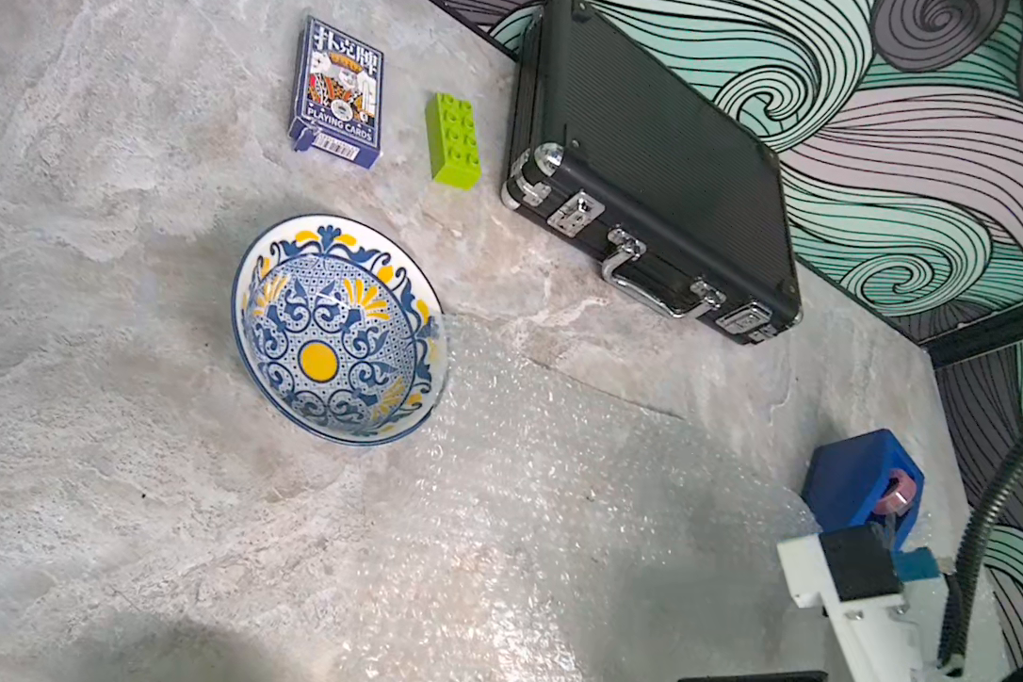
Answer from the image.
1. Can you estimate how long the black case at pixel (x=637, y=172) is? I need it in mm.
I make the black case at pixel (x=637, y=172) about 305 mm.
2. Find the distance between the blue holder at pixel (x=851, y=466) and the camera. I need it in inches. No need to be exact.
Looks like 22 in.
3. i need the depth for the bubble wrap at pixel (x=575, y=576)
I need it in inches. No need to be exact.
I'd estimate 16 in.
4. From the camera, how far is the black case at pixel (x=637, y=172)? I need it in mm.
Around 490 mm.
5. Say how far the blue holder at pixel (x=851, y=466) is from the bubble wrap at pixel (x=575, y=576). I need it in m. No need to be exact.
Around 0.32 m.
